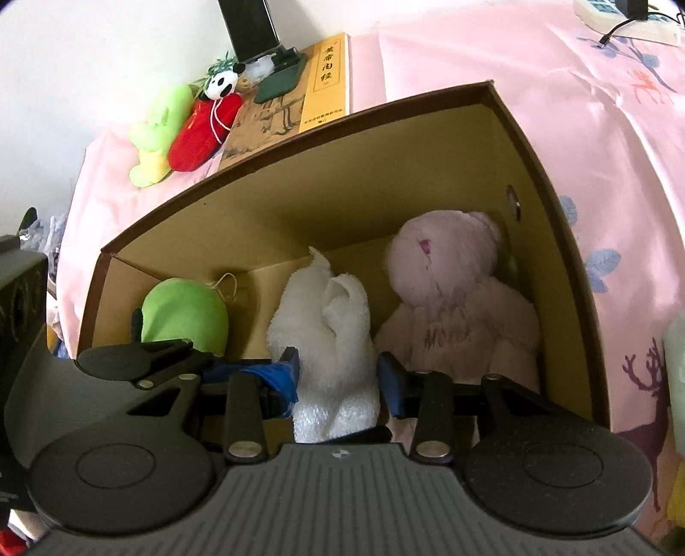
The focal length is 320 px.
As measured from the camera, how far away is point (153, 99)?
476 mm

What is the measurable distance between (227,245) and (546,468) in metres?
0.24

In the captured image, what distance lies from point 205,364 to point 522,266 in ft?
0.61

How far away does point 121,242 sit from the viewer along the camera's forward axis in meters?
0.22

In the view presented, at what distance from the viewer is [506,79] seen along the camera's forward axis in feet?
0.79

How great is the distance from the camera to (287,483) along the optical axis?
0.05m

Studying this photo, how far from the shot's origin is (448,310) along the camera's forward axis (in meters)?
0.15

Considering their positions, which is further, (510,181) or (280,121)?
(280,121)

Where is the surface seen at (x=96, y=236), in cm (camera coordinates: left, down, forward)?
(46.7, -7.9, 47.1)

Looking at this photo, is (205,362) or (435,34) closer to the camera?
(205,362)

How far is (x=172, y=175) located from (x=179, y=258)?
0.29 m

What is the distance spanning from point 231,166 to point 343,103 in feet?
0.65

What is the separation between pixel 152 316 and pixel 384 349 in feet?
0.54

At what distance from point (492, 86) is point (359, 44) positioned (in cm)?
35.1

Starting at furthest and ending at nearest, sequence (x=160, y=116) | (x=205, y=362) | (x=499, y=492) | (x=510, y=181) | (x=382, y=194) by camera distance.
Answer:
(x=160, y=116) > (x=382, y=194) > (x=205, y=362) > (x=510, y=181) > (x=499, y=492)

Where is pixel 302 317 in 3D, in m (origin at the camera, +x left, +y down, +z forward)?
(0.024, 0.023, 0.189)

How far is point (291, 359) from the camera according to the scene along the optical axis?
12.6cm

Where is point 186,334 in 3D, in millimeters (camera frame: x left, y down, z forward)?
(112, 41, 208)

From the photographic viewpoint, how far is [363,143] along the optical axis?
0.507 feet

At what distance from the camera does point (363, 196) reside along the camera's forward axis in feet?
0.64

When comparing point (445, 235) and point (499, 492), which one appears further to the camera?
point (445, 235)

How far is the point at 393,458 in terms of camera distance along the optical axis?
5.4 centimetres

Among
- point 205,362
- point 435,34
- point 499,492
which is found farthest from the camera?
point 435,34
